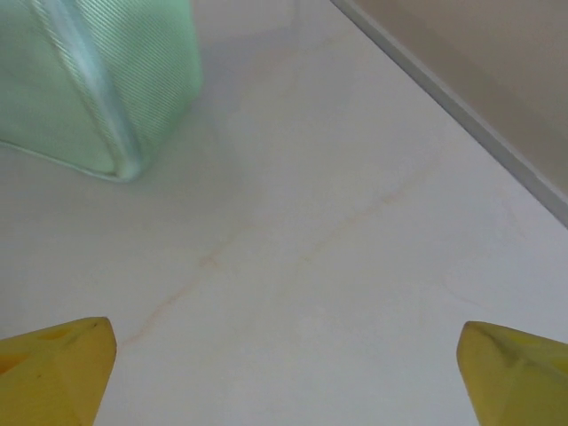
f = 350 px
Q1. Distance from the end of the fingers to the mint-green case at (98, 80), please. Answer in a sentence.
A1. From the fingertips, the distance to the mint-green case at (98, 80) comes to 13.9 cm.

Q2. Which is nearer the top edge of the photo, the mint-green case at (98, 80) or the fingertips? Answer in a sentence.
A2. The mint-green case at (98, 80) is nearer the top of the photo than the fingertips.

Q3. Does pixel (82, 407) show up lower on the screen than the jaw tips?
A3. Yes.

